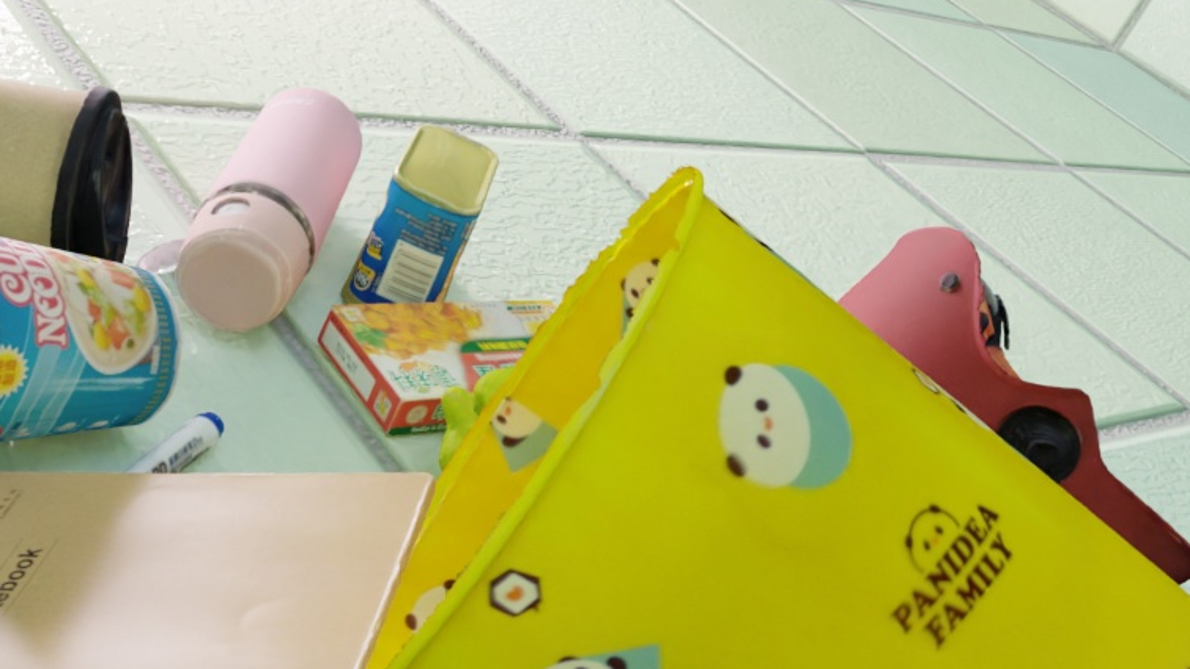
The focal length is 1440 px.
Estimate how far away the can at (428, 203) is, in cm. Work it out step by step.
Edge pixels: (463, 135), (388, 303)
Physical size across the line of sight ≈ 10.4 cm
Size in pixels = √((463 − 388)² + (303 − 135)²) = 184 px
Depth = focal length × physical size / size in pixels = 1440 × 10.4 / 184 = 81.4 cm
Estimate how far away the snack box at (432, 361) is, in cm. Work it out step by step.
Edge pixels: (325, 319), (552, 311)
Physical size across the line of sight ≈ 12.2 cm
Size in pixels = √((552 − 325)² + (319 − 311)²) = 227 px
Depth = focal length × physical size / size in pixels = 1440 × 12.2 / 227 = 77.4 cm
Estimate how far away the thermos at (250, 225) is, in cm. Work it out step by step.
Edge pixels: (351, 110), (192, 311)
Physical size across the line of sight ≈ 14.0 cm
Size in pixels = √((351 − 192)² + (311 − 110)²) = 256 px
Depth = focal length × physical size / size in pixels = 1440 × 14.0 / 256 = 78.8 cm
